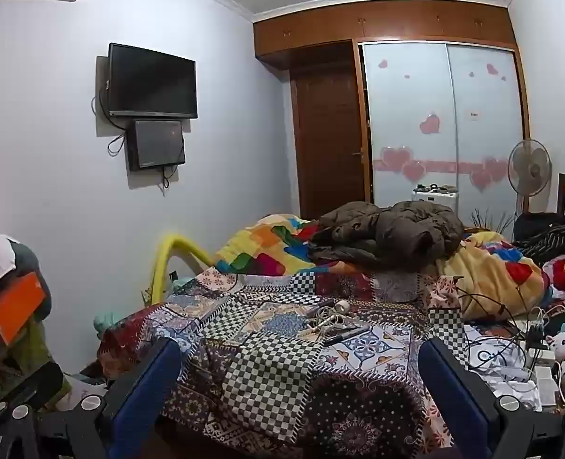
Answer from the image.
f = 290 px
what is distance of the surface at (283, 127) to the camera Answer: Around 3.22 m
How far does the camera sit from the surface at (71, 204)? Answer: Around 1.11 m
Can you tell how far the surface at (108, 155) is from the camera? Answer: Around 1.30 m
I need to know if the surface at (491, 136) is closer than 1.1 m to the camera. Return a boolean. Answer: False
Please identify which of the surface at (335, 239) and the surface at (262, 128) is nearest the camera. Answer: The surface at (335, 239)
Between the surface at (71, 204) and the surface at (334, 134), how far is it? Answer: Around 2.70 m
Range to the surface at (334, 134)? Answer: Around 3.10 m
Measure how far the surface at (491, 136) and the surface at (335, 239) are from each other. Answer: Around 2.01 m
